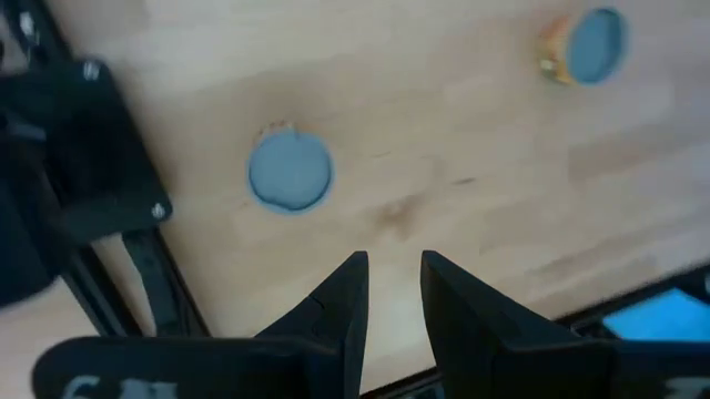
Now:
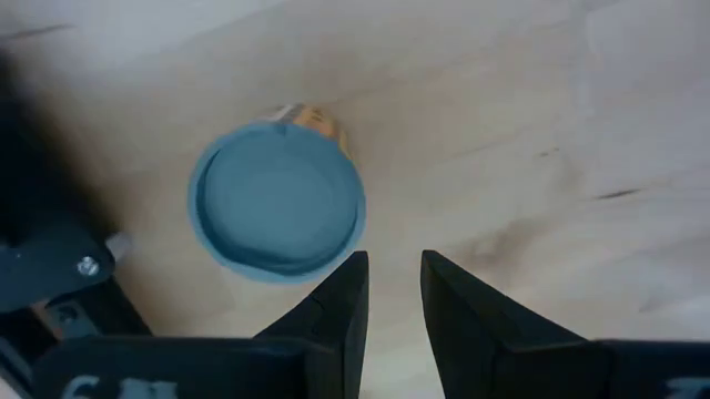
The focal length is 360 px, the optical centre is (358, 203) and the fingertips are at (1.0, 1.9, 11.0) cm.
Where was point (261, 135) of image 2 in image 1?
[282, 136]
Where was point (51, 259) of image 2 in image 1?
[136, 204]
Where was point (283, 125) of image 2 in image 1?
[293, 132]
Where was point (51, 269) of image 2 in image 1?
[135, 211]
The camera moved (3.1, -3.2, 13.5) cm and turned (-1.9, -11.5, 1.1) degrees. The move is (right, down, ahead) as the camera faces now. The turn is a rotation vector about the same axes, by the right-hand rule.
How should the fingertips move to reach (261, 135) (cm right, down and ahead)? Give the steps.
Same point in image 1: (282, 136)
Lens distortion: small
Without the rotation = (282, 136) rotated by (1.9, 11.5, -1.1) degrees = (354, 126)
Parallax in x = 354 - 261 = 93 px
Pixels from centre = 354 - 358 = -4 px
Depth = (focal length * move right - pixels from centre * move ahead) / parallax = (360 * 3.1 - (-4) * 13.5) / 93 = (1116 - (-54)) / 93 = 1170 / 93 = 12.6 cm
Right of the camera = (x - centre x) * depth / focal length = (261 - 358) * 12.6 / 360 = -3.4 cm
Down from the camera = (y - centre y) * depth / focal length = (135 - 203) * 12.6 / 360 = -2.4 cm
From the fingertips = (right, down, depth) - fingertips = (-3.4, -2.4, 12.6) - (1.0, 1.9, 11.0) = (-4.4, -4.3, 1.6) cm
Between the fingers? no
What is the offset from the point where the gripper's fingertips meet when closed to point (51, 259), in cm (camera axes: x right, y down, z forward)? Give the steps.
Same point in image 1: (136, 204)
Lens distortion: small
Without the rotation = (136, 204) rotated by (1.9, 11.5, -1.1) degrees = (226, 196)
Parallax in x = 226 - 51 = 175 px
Pixels from centre = 226 - 358 = -132 px
Depth = (focal length * move right - pixels from centre * move ahead) / parallax = (360 * 3.1 - (-132) * 13.5) / 175 = (1116 - (-1782)) / 175 = 2898 / 175 = 16.6 cm
Right of the camera ~ -14.3 cm
Down from the camera ~ 2.7 cm
From the fingertips = (right, down, depth) - fingertips = (-14.3, 2.7, 16.6) - (1.0, 1.9, 11.0) = (-15.3, 0.8, 5.6) cm
Between the fingers? no
